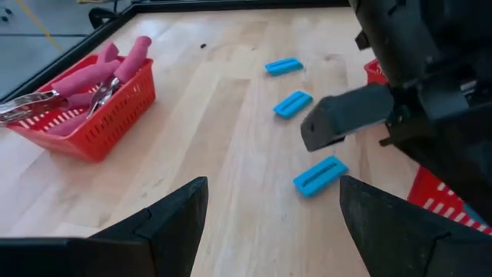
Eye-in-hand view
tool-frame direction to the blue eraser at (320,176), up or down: down
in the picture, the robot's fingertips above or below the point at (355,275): above
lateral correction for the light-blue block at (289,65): right
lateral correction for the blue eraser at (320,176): right
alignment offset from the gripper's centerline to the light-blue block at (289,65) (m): 0.050 to the right; 0.036 up
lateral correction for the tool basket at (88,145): left
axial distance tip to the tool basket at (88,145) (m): 0.150
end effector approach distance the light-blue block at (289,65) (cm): 29.0
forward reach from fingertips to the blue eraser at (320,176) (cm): 11.1
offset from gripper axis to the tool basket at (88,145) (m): 0.182 to the left; 0.039 down
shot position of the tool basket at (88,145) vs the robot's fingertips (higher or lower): higher
